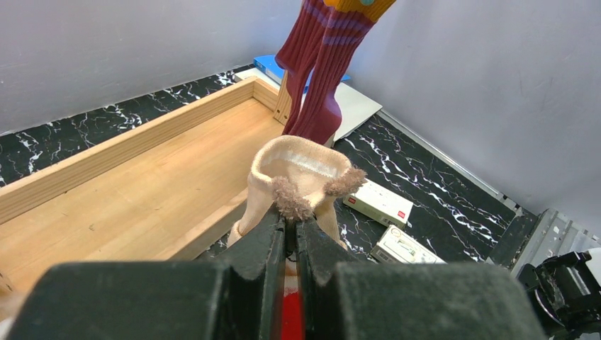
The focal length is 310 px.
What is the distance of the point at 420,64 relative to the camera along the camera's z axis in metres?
0.703

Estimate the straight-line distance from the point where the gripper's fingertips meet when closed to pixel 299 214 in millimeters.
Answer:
31

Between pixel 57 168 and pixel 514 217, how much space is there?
2.733 ft

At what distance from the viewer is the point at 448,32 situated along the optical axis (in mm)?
634

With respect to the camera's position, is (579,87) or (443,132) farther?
(443,132)

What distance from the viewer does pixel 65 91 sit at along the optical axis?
554 mm

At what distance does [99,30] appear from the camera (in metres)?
0.533

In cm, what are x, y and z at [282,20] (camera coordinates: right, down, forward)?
(-3.3, -40.4, 81.0)

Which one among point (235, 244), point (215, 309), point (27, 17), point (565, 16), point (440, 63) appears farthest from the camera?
point (440, 63)

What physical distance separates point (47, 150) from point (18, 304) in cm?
27.3

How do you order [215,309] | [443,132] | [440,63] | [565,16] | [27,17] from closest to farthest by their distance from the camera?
[215,309] → [27,17] → [565,16] → [440,63] → [443,132]

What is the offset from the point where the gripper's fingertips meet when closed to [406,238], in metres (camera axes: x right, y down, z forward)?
(0.183, 0.088, 0.345)

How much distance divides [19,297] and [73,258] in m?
0.064

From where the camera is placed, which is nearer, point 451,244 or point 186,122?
point 451,244

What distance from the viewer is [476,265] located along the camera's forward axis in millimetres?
34

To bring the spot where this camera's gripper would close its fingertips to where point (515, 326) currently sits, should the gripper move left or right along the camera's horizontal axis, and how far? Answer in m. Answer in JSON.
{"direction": "right", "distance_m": 0.024}

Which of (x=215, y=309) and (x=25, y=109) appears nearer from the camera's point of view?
(x=215, y=309)

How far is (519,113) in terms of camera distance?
1.967 ft

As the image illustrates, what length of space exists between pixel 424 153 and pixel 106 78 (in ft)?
2.264

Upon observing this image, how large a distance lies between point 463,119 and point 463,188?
0.521 feet

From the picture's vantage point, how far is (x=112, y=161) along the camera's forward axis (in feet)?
1.660

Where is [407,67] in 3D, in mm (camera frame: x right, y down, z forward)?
(271, -253, 731)

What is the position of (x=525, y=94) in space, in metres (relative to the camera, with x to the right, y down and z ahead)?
(0.443, -0.151, 0.580)

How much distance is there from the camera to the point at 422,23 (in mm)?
665

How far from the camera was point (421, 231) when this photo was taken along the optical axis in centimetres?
55.3

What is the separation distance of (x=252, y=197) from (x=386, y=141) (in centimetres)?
62.0

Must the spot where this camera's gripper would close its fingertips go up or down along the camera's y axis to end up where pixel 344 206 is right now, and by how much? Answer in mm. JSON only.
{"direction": "down", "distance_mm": 43}
